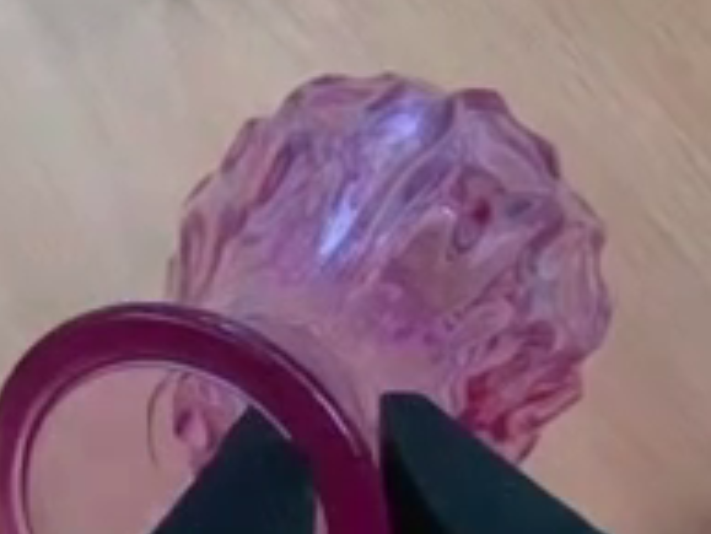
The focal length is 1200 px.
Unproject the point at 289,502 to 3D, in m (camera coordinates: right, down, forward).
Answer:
(-0.005, 0.016, 0.083)

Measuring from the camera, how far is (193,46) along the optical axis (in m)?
0.217

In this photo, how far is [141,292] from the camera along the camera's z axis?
0.713ft

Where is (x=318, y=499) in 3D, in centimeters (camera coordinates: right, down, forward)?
(-0.3, 1.7, 8.9)

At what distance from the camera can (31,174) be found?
222 mm

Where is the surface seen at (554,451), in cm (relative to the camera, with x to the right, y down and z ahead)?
(3.2, 3.1, 20.5)

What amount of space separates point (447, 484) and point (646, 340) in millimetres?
123

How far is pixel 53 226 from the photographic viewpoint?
22.1 centimetres

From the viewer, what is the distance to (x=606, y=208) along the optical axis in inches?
8.05

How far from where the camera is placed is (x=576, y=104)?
0.675 ft

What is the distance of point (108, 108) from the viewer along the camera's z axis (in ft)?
0.721

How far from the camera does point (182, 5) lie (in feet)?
0.716

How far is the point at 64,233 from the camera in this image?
22.0 cm
